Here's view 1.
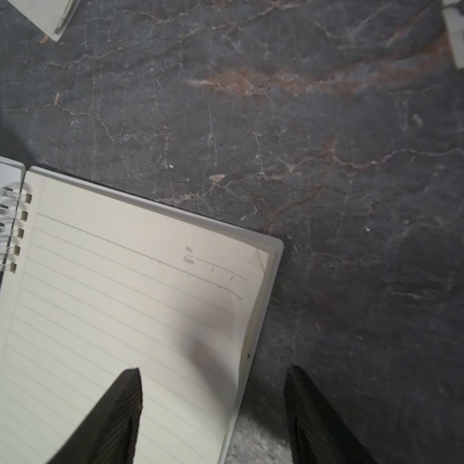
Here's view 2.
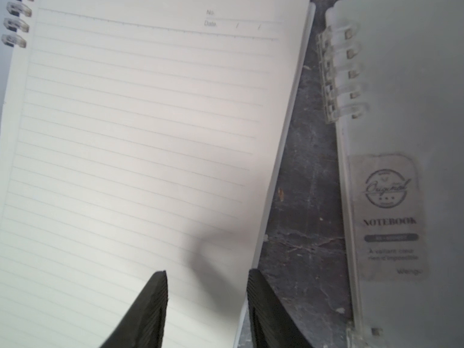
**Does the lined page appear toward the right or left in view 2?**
Left.

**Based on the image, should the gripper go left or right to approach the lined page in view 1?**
Left.

